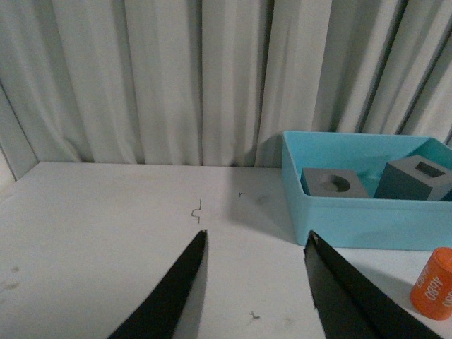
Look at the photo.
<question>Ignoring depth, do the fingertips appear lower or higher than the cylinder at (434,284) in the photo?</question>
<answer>higher</answer>
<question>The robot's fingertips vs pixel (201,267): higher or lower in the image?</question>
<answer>higher</answer>
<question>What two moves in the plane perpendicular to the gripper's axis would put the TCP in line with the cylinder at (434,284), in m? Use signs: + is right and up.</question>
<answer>0.240, -0.212</answer>
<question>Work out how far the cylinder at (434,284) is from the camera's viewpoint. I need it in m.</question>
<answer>0.333</answer>
